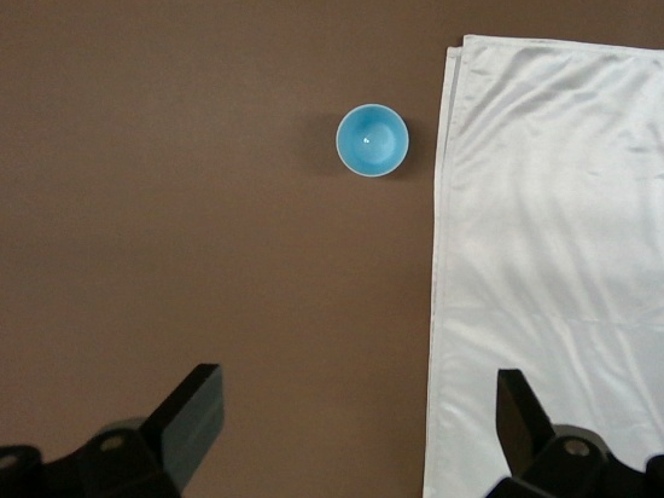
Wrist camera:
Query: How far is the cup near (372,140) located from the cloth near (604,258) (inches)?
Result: 13.0 in
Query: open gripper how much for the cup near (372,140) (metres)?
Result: 0.085 m
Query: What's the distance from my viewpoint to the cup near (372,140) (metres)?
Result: 0.574 m
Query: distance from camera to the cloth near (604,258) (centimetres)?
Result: 59.7 cm
